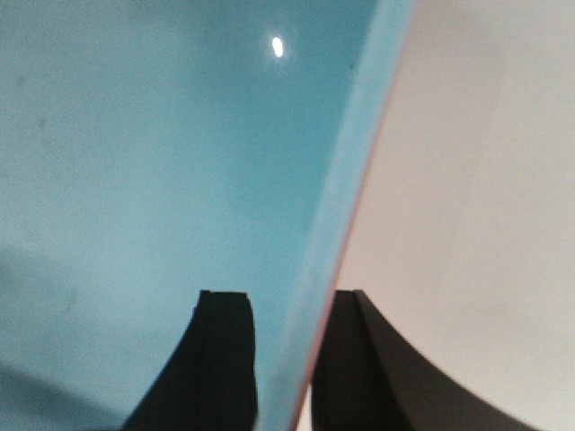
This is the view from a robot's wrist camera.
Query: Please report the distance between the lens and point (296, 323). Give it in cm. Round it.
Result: 19 cm.
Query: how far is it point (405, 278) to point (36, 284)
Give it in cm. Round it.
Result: Looks like 16 cm.
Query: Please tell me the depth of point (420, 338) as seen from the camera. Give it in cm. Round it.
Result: Point (420, 338) sits about 19 cm away.
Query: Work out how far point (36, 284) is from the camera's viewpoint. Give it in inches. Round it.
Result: Around 8 in.
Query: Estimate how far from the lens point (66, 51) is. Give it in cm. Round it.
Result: 20 cm from the camera.
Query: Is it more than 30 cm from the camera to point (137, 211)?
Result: nope
